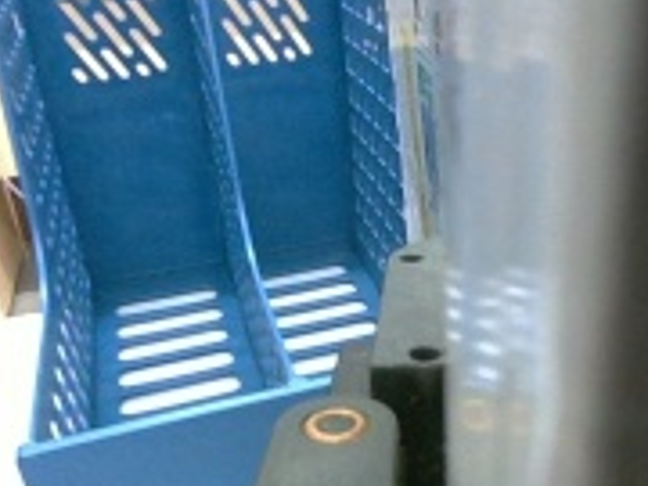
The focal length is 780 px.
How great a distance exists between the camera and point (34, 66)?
0.44 metres

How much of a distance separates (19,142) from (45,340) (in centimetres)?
8.4

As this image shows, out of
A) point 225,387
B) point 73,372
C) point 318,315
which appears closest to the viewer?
point 73,372

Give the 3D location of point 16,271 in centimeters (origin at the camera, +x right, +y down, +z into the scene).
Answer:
(-68.7, 6.6, 192.1)

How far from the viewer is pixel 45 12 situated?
43.3 centimetres

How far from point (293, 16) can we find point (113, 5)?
96mm

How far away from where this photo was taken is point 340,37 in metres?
0.47

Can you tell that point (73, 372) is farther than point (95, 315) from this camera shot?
No

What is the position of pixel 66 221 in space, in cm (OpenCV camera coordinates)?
(-13.4, -1.1, 44.5)

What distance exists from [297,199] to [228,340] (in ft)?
0.35

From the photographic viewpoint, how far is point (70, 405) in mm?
339

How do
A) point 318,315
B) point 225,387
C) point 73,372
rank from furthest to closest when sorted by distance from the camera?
1. point 318,315
2. point 225,387
3. point 73,372

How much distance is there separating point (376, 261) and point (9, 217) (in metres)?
1.59

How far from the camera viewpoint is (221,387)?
417mm

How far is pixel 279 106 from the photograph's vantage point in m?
0.48

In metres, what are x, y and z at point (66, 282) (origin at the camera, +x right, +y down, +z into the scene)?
(-0.120, 0.019, 0.399)

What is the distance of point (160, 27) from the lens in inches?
17.66

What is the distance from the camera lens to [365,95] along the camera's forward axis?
442 millimetres

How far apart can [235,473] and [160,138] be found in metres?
0.26

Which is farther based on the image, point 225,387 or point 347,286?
point 347,286

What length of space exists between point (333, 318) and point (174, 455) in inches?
8.49

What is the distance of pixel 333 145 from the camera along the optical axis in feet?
1.64
